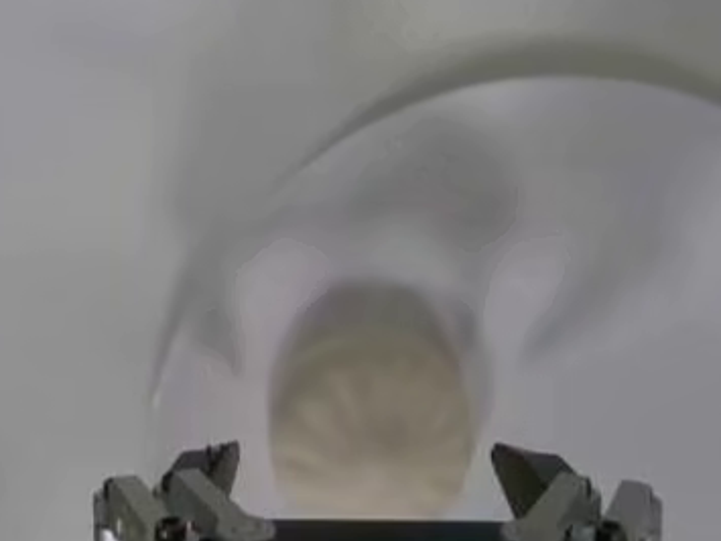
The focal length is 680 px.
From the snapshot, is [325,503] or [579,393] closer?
[325,503]

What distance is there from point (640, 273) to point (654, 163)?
0.138 ft

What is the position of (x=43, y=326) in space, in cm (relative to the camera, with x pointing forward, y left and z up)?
(26.2, 12.6, -2.2)

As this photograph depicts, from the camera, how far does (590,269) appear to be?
26.7cm

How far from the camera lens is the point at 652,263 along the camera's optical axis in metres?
0.267

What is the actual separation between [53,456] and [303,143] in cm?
16.0

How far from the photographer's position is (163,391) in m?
0.241

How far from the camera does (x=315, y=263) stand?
9.99 inches

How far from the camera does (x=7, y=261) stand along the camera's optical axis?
0.262 meters

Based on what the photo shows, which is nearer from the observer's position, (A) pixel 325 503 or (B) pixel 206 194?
(A) pixel 325 503

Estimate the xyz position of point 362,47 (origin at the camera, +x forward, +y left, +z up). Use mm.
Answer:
(275, 0, 89)

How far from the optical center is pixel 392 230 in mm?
258

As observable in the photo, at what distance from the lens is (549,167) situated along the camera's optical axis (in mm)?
260

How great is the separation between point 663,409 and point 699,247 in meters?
0.066

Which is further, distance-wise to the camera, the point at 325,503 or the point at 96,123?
the point at 96,123

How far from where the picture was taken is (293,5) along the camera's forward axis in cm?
27.3

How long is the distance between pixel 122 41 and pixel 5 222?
8.6 cm

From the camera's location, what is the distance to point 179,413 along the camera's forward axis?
0.243 meters

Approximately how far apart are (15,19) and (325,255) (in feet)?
0.513

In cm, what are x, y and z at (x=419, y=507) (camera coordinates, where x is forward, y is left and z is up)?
(23.3, -2.1, -8.3)

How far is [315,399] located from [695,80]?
0.660 feet
